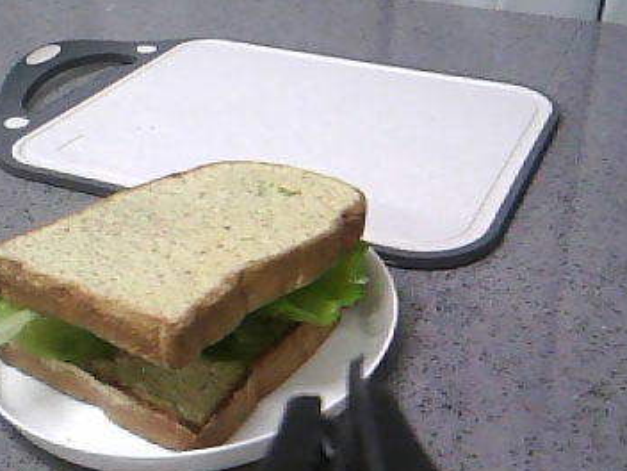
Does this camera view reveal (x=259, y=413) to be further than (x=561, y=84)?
No

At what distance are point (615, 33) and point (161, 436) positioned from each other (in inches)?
22.41

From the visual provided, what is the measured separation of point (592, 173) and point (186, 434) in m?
0.317

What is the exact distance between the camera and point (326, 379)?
0.367 meters

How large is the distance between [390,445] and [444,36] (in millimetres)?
677

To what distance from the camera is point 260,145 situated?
1.810 feet

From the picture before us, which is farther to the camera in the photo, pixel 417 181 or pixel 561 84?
pixel 561 84

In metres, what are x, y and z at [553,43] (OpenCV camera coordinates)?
(0.197, -0.158, 0.719)

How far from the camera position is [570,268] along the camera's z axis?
1.461 feet

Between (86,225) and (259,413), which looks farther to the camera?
(86,225)

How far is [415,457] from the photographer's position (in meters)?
0.093

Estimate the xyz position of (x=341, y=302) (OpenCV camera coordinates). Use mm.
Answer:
(11, 27, 361)

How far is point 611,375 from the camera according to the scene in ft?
1.238

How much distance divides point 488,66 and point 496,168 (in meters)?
0.183

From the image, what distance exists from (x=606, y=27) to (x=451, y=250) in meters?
0.401

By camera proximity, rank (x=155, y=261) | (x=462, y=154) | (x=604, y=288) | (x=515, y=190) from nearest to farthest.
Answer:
1. (x=155, y=261)
2. (x=604, y=288)
3. (x=515, y=190)
4. (x=462, y=154)

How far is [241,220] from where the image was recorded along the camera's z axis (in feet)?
1.195

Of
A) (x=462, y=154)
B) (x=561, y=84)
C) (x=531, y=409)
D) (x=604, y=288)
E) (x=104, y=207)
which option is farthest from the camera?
(x=561, y=84)

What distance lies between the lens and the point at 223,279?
1.037ft

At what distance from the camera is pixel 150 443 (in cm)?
33.8

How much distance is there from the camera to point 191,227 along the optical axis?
0.360 m

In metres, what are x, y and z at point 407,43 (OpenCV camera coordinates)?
(0.077, -0.158, 0.722)

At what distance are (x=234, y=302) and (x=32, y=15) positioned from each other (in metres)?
0.571
